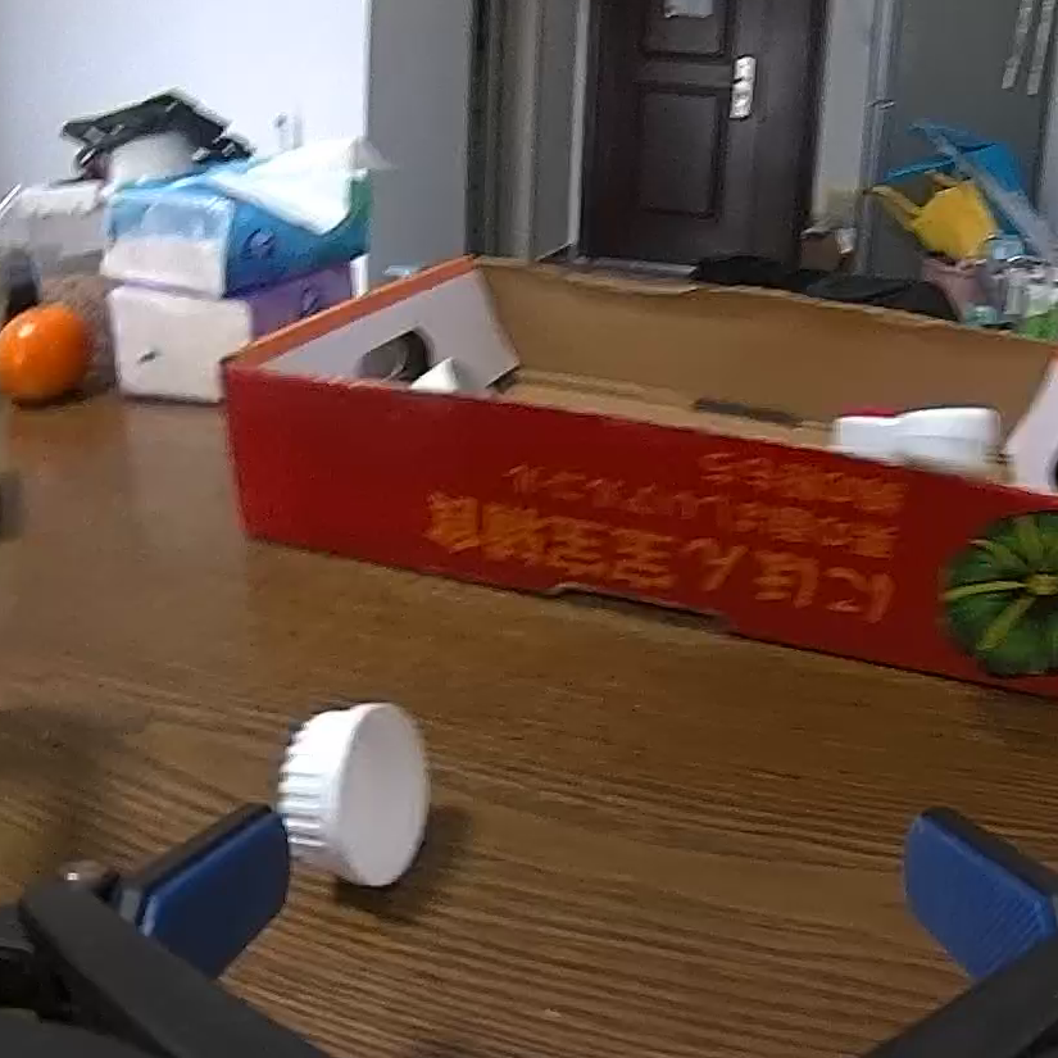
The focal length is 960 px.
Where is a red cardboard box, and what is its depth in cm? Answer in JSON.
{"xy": [649, 431], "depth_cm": 28.5}
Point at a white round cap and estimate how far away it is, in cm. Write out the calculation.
Pixel: (357, 795)
Opposite edges: (343, 877), (367, 704)
Apparent span = √((367 - 343)² + (877 - 704)²) = 175 px
Physical span ≈ 3.8 cm
Distance = focal length · physical span / apparent span = 960 · 3.8 / 175 = 20.8 cm
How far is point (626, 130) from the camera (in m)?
4.379
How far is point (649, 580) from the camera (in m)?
0.312
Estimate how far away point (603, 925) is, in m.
0.207
